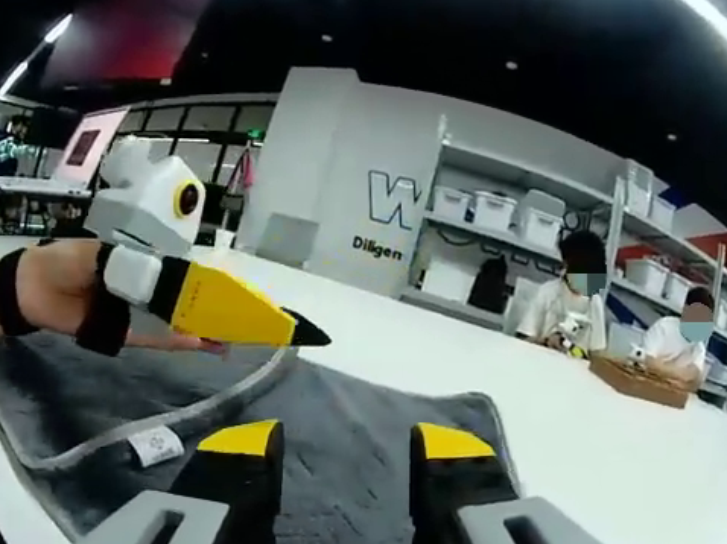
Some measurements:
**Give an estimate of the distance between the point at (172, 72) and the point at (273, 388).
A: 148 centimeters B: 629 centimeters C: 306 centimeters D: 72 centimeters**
D

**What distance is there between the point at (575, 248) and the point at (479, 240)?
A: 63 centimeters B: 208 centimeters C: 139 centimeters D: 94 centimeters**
C

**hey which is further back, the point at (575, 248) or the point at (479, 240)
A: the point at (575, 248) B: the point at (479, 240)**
B

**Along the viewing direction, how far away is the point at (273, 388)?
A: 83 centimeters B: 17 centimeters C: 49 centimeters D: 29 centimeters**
D

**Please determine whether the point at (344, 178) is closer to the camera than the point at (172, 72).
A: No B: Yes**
A

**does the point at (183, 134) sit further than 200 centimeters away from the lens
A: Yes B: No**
A

